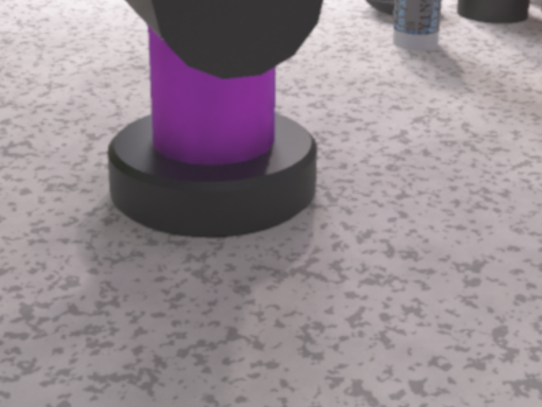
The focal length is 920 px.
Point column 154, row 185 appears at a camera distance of 51.2 centimeters.
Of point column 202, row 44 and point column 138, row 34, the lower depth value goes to point column 202, row 44.
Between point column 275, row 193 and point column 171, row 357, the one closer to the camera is point column 171, row 357.
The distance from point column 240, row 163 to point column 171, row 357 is 14.2 centimeters.
